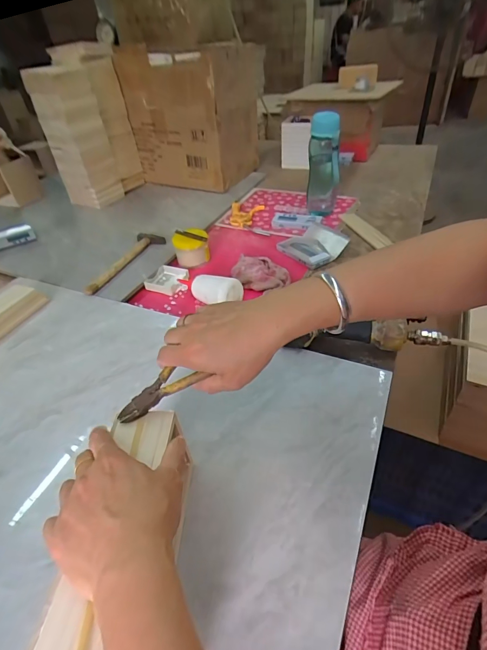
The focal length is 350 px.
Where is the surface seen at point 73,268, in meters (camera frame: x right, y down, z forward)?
(-0.389, -0.129, 0.814)

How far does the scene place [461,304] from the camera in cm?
32.6

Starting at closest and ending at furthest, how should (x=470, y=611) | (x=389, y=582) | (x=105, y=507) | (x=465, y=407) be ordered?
(x=105, y=507)
(x=470, y=611)
(x=389, y=582)
(x=465, y=407)

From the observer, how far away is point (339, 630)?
0.303m

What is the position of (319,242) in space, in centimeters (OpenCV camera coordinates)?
(17.5, -18.9, 81.6)

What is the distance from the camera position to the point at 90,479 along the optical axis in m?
0.280

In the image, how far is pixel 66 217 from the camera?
103.7cm

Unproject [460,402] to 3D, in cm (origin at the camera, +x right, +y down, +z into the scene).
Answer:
(40.3, 14.3, 65.8)

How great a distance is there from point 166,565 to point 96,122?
1109mm

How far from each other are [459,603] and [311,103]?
4.637 ft

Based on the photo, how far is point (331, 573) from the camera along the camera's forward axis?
0.336 metres

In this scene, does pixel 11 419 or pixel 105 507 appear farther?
pixel 11 419

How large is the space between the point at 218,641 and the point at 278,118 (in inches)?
88.19

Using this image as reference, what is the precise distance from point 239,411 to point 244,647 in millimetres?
241

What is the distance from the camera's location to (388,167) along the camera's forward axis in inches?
48.80

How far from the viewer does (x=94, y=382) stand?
542 millimetres

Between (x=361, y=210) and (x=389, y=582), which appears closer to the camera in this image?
(x=389, y=582)

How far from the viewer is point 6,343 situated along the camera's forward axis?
0.620 m

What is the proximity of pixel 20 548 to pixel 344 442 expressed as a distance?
372 millimetres

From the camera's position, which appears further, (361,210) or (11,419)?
(361,210)

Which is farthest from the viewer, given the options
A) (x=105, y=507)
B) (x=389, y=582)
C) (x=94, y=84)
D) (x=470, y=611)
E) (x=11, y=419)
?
(x=94, y=84)

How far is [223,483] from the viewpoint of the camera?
16.26 inches

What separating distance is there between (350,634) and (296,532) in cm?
11.4
